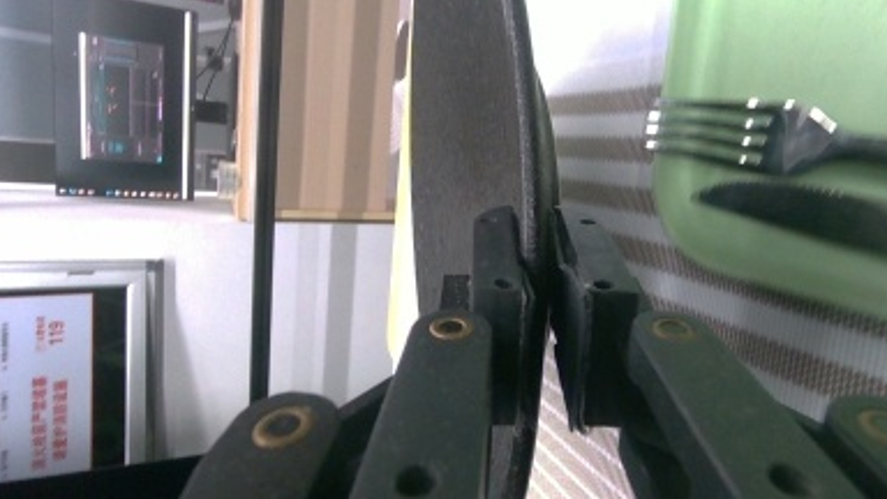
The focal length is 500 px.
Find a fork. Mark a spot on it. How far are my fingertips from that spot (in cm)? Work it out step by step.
Where the fingertips would meet: pixel (526, 255), depth ≈ 11.4 cm
Fork: pixel (791, 139), depth ≈ 16.3 cm
Forward = object depth - fingertip depth = 16.3 - 11.4 = 4.9 cm
Right of the fingertips ≈ 9.1 cm
Down from the fingertips ≈ -3.4 cm
Distance = √(forward² + right² + down²) = √(4.9² + 9.1² + (-3.4)²) = 10.9 cm
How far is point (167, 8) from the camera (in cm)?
156.3
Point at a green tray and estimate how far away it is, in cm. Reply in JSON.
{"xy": [825, 12], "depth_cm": 15.4}
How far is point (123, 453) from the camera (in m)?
1.24
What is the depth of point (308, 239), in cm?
144.2
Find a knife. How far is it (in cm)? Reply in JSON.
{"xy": [837, 220], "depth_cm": 15.0}
